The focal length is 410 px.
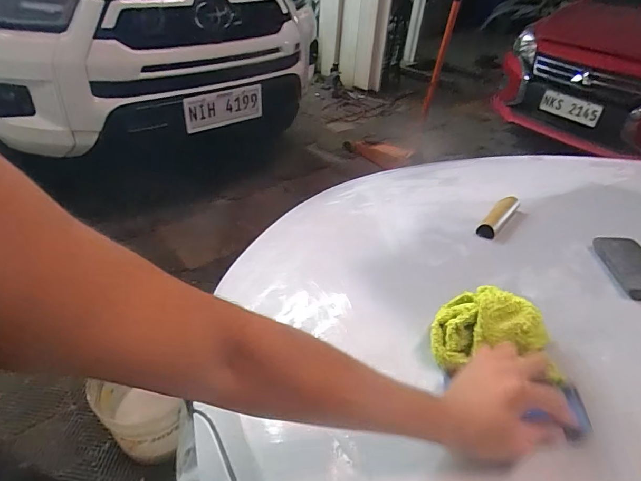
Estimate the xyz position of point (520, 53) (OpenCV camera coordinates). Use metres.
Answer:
(1.163, -1.097, 2.366)

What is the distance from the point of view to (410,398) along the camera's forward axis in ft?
1.283

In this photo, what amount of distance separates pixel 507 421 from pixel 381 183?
2.450ft

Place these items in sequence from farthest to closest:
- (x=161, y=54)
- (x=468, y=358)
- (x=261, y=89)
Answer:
1. (x=261, y=89)
2. (x=161, y=54)
3. (x=468, y=358)

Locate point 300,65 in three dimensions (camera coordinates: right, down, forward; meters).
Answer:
(-0.102, -0.861, 1.960)

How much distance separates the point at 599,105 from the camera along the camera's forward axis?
2.056m

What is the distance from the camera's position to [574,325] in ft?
1.889

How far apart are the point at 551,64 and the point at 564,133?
386 millimetres

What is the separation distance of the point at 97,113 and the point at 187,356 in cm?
152.9

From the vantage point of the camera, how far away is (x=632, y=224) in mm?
747

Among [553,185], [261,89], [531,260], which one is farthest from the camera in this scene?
[261,89]

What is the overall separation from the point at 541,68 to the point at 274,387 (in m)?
2.515

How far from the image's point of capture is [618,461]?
1.421 feet

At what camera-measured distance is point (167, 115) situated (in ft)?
5.362

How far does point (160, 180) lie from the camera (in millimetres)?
1824

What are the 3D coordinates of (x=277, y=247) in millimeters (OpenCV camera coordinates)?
(-96, 14, 901)

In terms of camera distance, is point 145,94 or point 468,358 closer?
point 468,358

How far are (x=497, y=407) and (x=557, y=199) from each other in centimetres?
61.1

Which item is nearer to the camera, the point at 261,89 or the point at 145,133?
the point at 145,133

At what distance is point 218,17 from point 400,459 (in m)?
1.569

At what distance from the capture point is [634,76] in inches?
73.07

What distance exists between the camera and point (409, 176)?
111.8cm

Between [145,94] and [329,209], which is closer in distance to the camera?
[329,209]
